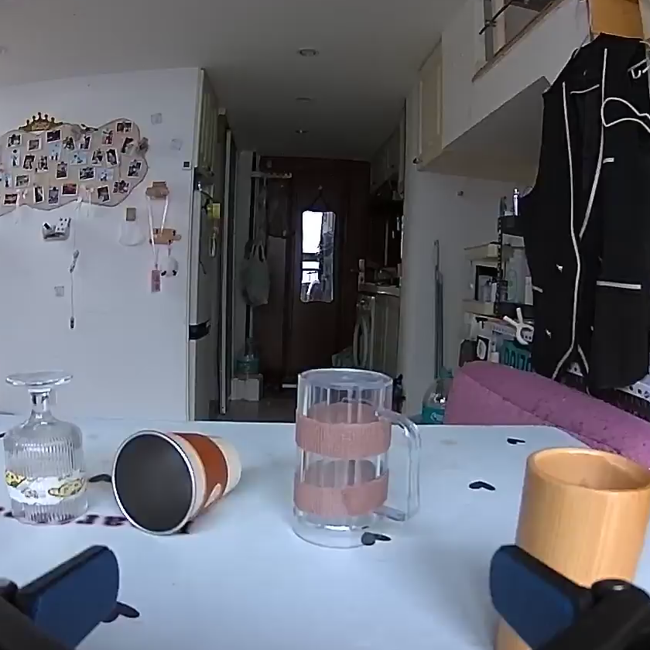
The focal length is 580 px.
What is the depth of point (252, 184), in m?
4.254
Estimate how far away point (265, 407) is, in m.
4.052
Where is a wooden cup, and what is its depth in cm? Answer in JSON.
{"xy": [586, 504], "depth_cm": 23.7}
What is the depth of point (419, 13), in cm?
169.2
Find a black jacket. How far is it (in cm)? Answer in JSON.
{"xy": [590, 218], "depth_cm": 90.8}
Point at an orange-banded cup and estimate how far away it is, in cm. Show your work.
Location: (165, 477)
Opposite edges: (172, 533), (179, 432)
Span in pixels = √((179 - 172)² + (533 - 432)²) = 101 px
Actual span ≈ 7.8 cm
Distance = focal length × actual span / span in pixels = 580 × 7.8 / 101 = 44.8 cm
